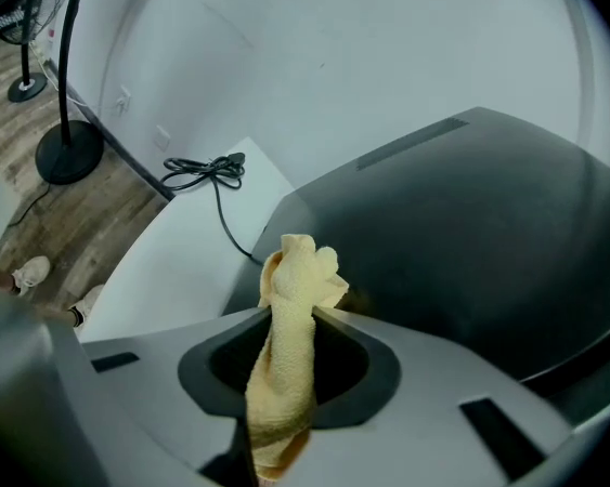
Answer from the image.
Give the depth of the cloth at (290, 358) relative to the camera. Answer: Around 8.4 centimetres.
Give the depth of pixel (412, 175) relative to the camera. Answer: Around 16.7 centimetres.
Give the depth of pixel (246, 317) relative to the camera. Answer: Around 8.8 centimetres.
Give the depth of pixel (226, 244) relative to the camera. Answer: Around 25.9 centimetres.
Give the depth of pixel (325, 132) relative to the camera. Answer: Around 43.0 centimetres.
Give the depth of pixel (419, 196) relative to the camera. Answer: Around 14.3 centimetres.
